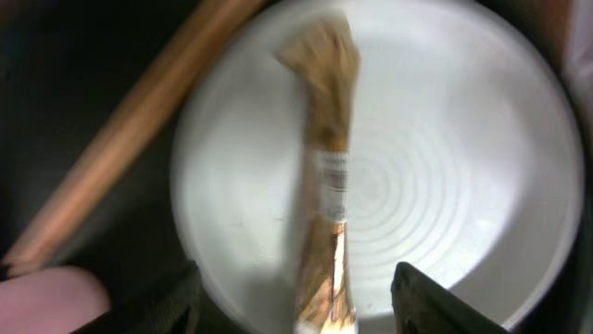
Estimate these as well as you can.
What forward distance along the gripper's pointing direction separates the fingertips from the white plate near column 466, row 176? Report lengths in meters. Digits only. 0.062
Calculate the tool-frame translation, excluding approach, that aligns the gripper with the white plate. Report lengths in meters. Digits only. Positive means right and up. (0.086, 0.004)
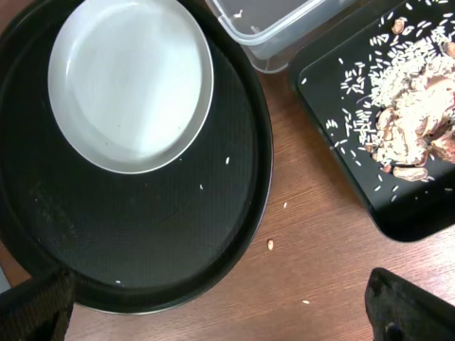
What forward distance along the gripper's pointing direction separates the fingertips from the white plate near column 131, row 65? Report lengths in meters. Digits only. 0.270
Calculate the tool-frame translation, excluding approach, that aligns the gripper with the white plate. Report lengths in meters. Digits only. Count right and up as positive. (-0.094, 0.036)
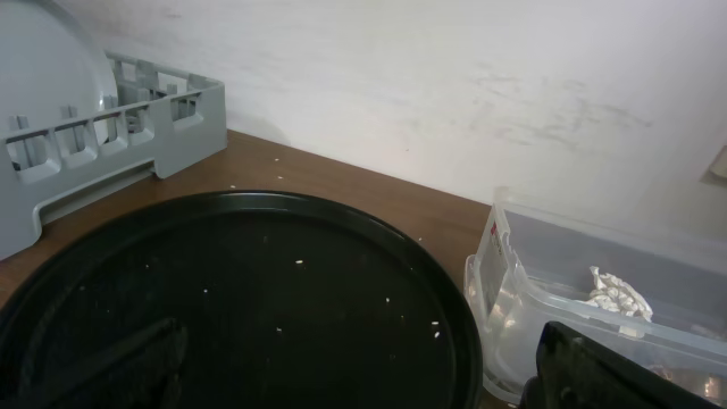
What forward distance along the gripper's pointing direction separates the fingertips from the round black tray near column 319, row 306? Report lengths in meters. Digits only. 0.194
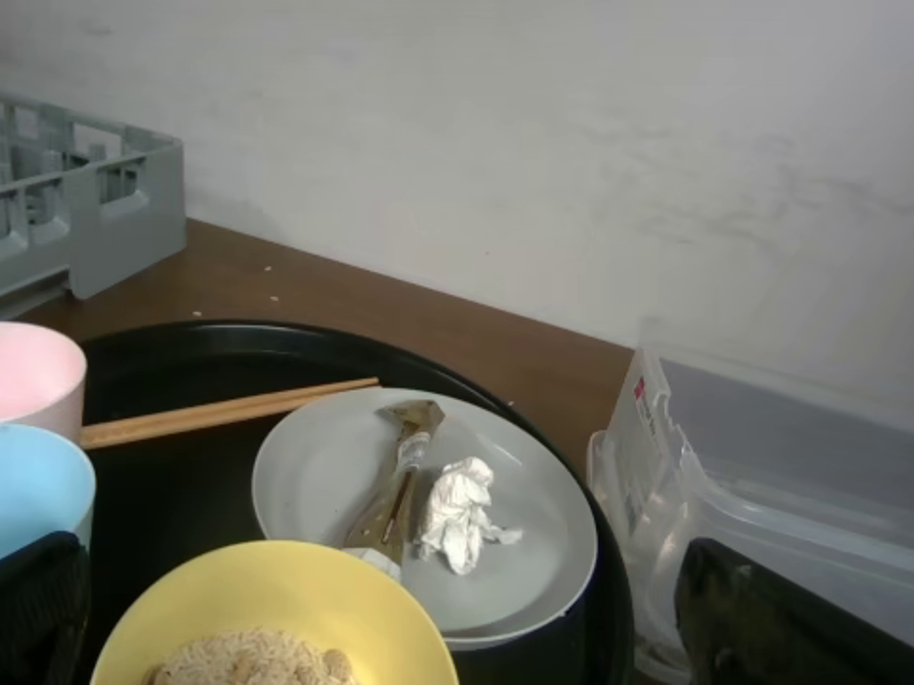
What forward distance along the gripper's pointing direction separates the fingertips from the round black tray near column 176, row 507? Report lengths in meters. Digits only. 0.182
